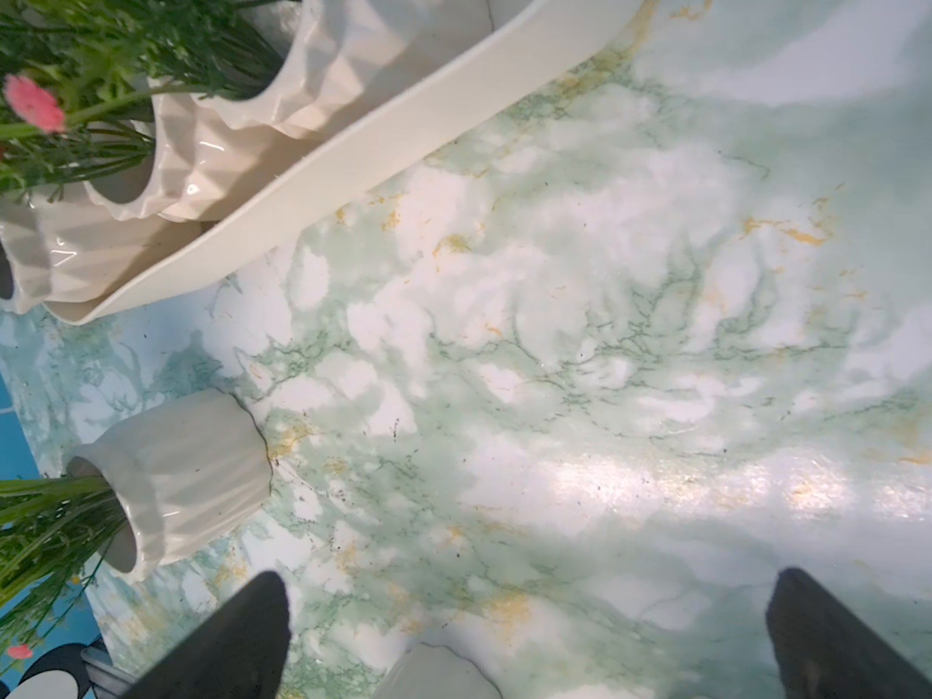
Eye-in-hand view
Hey, the gripper's getting a bit close to the flower pot seen at (x=70, y=249) — which way should it scoot sideways to line up?
1. right
2. left

2

Looking at the image, are the gripper's fingertips to the left or to the right of the white pot seen at (x=181, y=461)?
1. right
2. left

1

Does the white pot seen at (x=181, y=461) need to move down or up in the image so that it reaches the flower pot seen at (x=70, y=249)?
1. down
2. up

2

